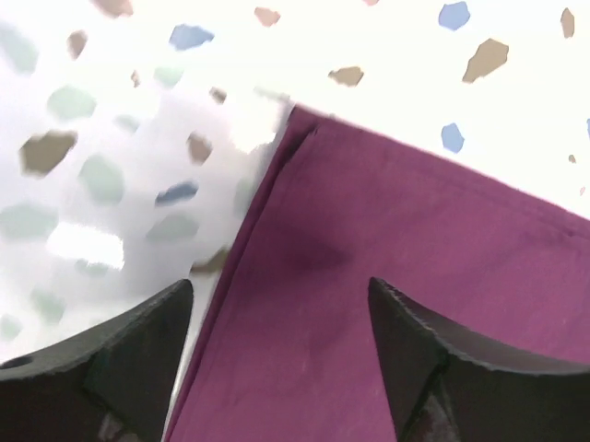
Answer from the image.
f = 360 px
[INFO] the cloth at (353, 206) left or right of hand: right
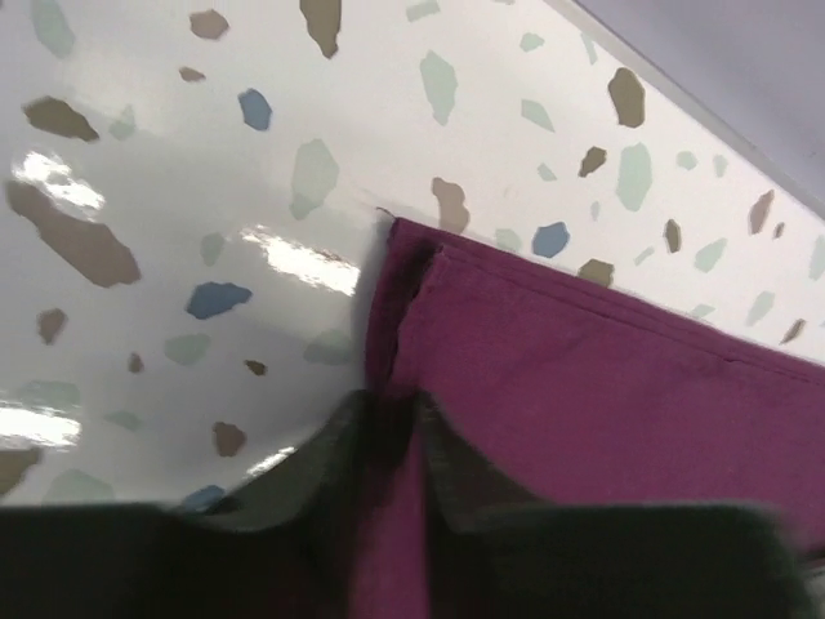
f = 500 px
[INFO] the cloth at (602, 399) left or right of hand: right
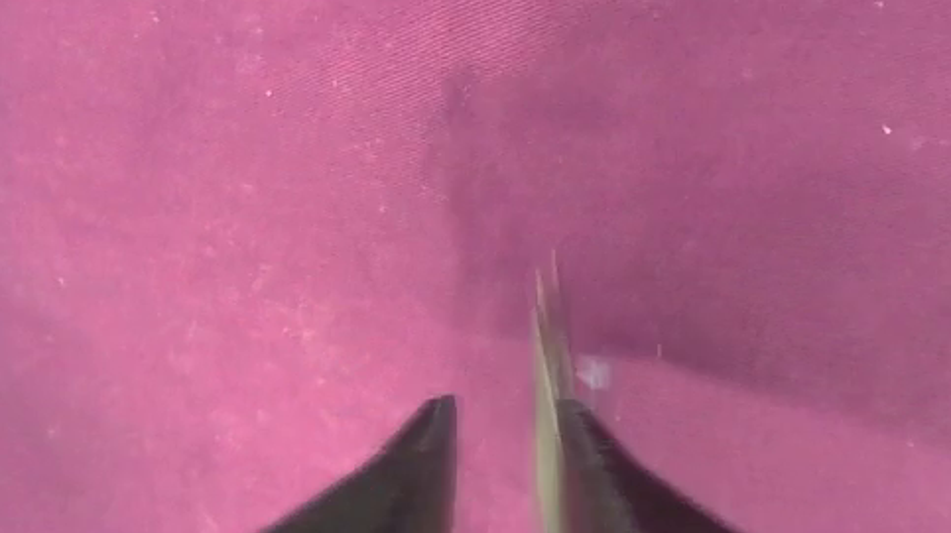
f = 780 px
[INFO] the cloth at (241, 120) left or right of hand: left
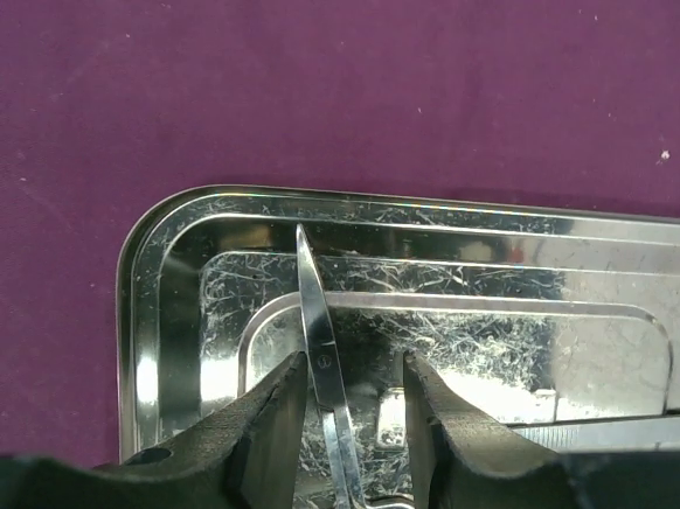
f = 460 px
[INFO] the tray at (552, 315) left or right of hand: right
